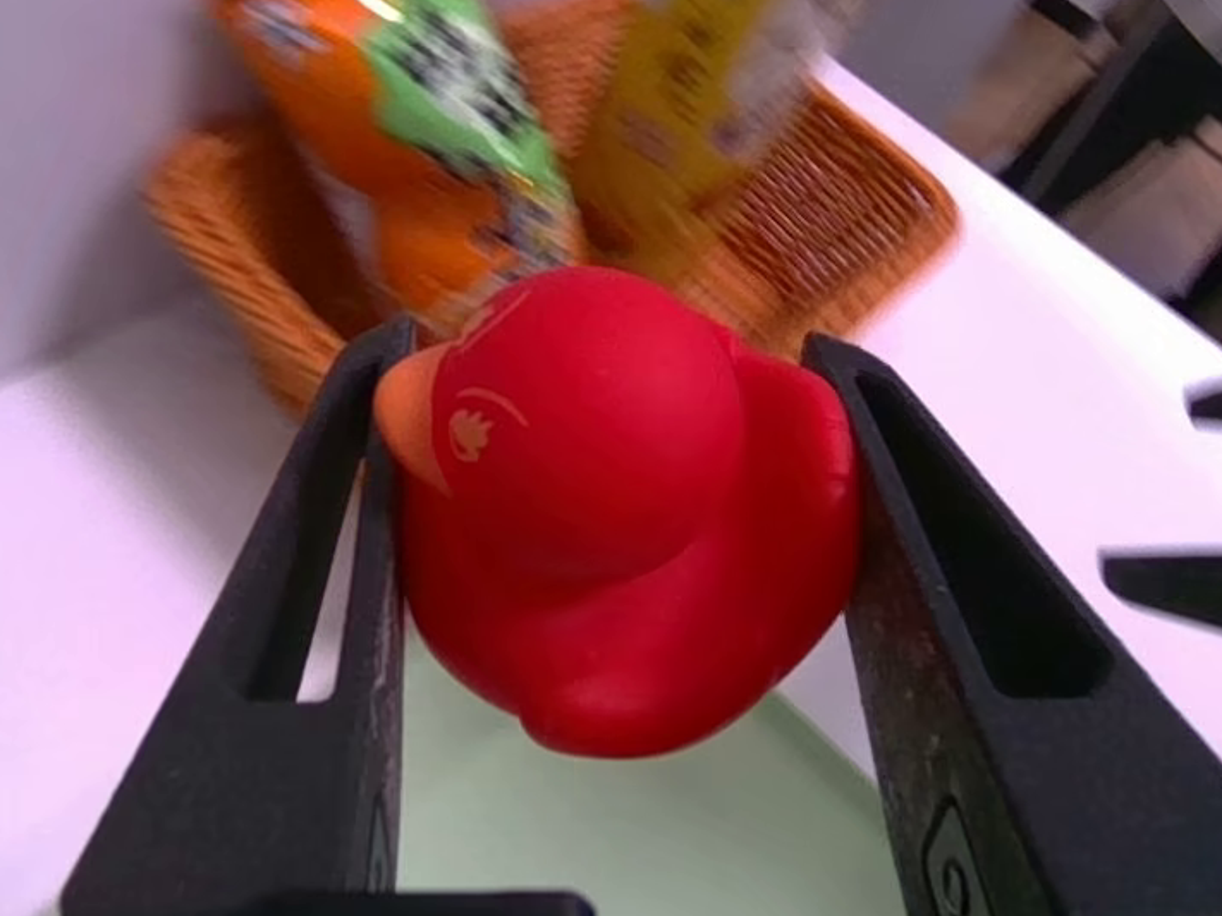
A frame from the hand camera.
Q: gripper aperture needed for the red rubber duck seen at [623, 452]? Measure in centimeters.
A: 5.0cm
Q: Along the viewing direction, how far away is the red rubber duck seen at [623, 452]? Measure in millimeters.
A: 102mm
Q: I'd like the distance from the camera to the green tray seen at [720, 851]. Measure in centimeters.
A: 35.1cm
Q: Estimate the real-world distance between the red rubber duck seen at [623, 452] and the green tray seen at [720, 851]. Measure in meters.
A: 0.291m
